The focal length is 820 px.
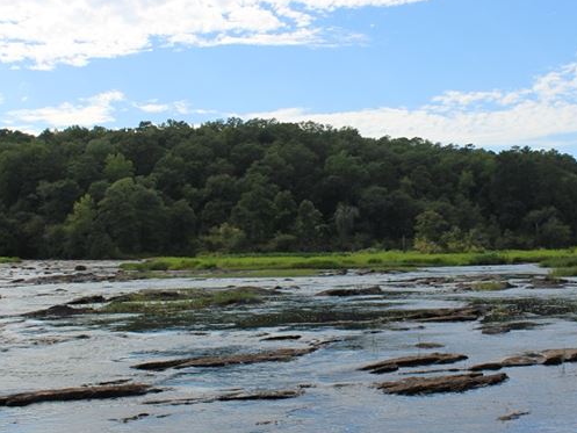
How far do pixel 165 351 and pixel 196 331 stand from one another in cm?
560

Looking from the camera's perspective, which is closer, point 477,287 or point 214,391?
point 214,391

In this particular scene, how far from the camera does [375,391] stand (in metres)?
19.5

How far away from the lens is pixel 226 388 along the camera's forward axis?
66.7 feet

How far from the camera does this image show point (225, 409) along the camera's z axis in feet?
59.1

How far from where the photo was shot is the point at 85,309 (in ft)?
140

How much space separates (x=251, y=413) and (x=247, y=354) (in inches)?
311

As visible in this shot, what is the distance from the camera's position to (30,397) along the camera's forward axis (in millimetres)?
19147

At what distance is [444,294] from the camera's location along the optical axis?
51.6 meters

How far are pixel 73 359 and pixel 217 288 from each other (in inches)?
1302

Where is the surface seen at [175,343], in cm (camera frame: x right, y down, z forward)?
(-394, 443, 2912)

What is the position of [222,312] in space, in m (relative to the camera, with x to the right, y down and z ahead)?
(-3.24, 4.72, 40.64)

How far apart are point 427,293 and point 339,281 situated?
1503 centimetres

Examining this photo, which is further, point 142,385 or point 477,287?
point 477,287

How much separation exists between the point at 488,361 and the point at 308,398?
7.16m

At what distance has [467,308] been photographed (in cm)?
3936

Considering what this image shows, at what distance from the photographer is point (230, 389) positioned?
20.2 meters

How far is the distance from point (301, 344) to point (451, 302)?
62.0 ft

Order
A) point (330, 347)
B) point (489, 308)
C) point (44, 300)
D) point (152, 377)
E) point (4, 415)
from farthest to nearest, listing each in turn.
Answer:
point (44, 300) > point (489, 308) > point (330, 347) > point (152, 377) > point (4, 415)

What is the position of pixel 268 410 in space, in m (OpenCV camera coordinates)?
(-0.42, 4.14, 17.81)

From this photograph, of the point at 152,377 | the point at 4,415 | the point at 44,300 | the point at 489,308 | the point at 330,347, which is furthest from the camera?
the point at 44,300

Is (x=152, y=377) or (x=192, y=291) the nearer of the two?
(x=152, y=377)

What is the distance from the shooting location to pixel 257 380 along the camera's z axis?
21339 millimetres
